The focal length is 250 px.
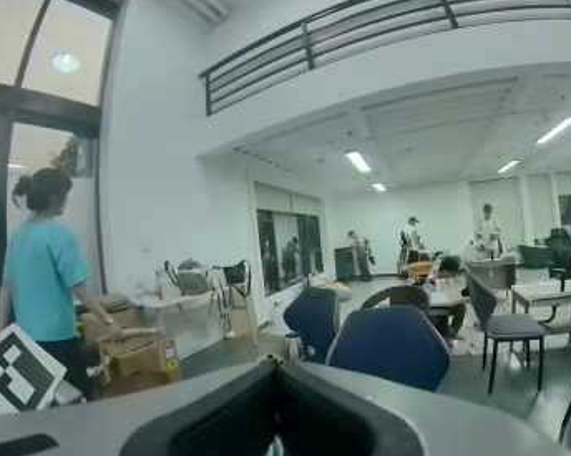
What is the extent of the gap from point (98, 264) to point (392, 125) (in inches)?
154.66

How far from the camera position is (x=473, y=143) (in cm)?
368.4

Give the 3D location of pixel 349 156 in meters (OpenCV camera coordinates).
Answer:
(0.926, -1.035, 3.512)

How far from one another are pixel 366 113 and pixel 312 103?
2.908 feet

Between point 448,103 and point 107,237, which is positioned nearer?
point 107,237

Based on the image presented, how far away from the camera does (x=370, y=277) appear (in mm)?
5843

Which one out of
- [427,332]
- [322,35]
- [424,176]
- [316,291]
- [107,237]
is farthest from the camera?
[424,176]

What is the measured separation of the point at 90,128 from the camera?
7.106 feet

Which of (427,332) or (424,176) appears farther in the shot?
(424,176)

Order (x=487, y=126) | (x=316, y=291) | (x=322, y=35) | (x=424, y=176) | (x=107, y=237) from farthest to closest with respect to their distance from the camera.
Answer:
(x=424, y=176) → (x=487, y=126) → (x=322, y=35) → (x=107, y=237) → (x=316, y=291)

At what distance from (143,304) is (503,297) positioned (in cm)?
500.8

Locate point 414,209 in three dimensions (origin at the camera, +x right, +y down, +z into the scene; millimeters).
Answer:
(3127, -455, 5736)

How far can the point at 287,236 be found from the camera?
539.4cm

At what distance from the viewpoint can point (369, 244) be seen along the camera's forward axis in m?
6.07

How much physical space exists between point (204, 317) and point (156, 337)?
1.19 m

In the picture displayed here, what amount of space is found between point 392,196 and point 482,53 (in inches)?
173.77

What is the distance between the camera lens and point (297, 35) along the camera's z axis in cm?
255.2

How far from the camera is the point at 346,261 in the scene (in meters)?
5.97

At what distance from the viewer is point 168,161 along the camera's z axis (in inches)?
107.01

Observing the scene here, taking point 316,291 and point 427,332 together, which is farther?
point 316,291

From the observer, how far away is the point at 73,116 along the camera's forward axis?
1984 mm

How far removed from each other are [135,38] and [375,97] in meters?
2.83

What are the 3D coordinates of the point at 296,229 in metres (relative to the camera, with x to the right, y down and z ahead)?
(0.247, 0.037, 5.665)
